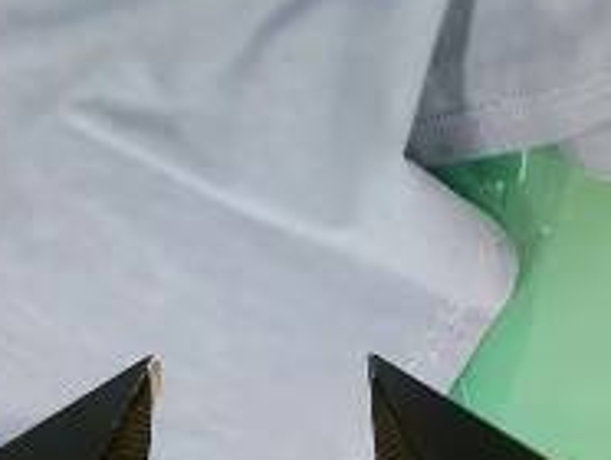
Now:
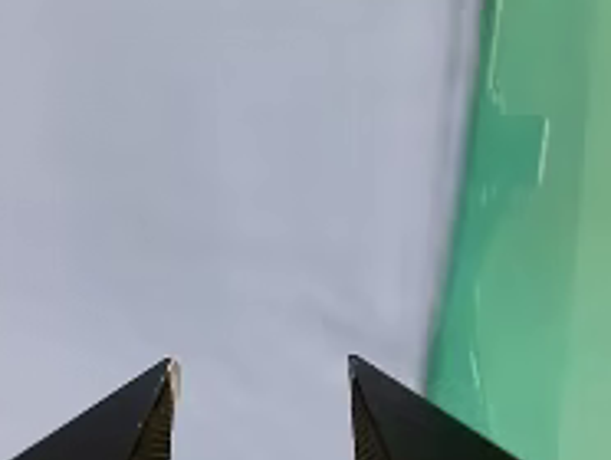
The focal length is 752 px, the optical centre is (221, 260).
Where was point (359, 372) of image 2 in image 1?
on the gripper
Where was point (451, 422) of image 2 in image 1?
on the gripper
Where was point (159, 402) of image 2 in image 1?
on the gripper
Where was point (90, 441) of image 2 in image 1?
on the gripper
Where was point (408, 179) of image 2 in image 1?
hidden
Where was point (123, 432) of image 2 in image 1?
on the gripper
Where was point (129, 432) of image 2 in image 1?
on the gripper
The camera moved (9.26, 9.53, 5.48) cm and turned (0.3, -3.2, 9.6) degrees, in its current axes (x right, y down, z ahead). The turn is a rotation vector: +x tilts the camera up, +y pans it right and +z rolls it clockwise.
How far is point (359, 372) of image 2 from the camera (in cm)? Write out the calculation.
Match in image 1: it moves with the camera, so can't triangulate
Depth by eye ≈ 15.8 cm
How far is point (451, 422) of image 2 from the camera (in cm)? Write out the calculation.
Match in image 1: it moves with the camera, so can't triangulate
Depth by eye ≈ 13.2 cm
